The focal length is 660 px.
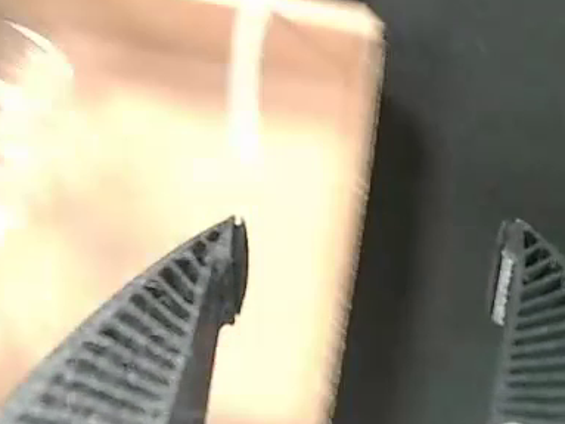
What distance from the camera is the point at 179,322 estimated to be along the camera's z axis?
0.105 meters

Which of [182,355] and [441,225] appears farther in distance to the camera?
[441,225]

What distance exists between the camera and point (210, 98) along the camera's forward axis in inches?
9.79

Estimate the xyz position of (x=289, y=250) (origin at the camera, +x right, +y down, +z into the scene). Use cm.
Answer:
(0.3, 1.4, 24.1)

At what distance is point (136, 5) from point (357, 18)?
76mm

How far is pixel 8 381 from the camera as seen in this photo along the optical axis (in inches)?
9.77

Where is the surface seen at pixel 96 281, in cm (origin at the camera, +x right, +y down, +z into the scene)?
(-6.7, 2.5, 24.7)

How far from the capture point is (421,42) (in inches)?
9.69

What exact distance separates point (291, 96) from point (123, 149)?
0.065 m

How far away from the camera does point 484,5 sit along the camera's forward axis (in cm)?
24.6

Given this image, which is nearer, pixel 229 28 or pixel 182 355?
pixel 182 355

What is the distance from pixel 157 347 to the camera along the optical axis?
0.099 meters

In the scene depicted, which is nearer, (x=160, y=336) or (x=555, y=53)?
(x=160, y=336)

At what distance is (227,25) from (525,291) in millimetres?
147

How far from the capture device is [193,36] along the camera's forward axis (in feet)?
0.765

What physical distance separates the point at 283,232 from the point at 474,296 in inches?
2.81

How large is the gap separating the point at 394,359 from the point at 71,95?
0.499ft

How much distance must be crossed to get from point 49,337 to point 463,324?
0.148m

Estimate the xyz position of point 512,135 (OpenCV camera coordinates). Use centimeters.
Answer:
(8.6, -2.8, 24.2)

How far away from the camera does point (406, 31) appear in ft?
0.808

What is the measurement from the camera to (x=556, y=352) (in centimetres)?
9.6
